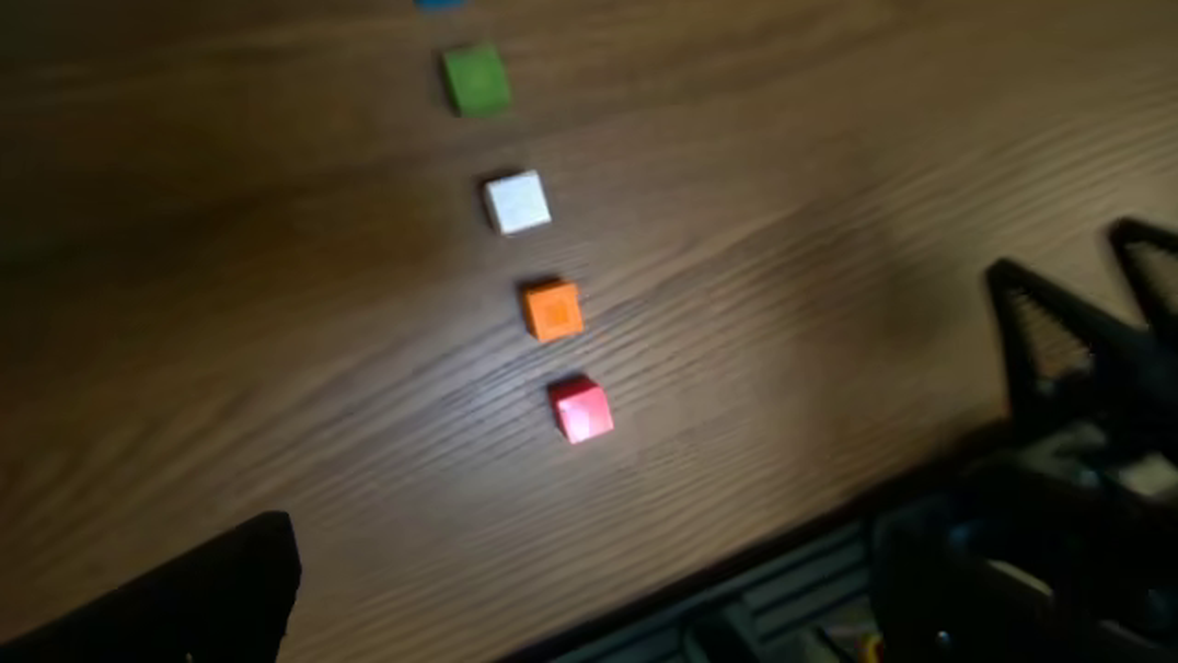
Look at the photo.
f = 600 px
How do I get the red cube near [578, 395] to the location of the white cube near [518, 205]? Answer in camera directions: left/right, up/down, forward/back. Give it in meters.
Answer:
Left 0.032 meters / up 0.100 meters / back 0.011 meters.
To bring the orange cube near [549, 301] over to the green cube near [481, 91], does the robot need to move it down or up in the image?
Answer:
Up.
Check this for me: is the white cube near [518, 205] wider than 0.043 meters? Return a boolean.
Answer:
False
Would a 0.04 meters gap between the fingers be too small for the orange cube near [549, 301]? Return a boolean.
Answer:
False
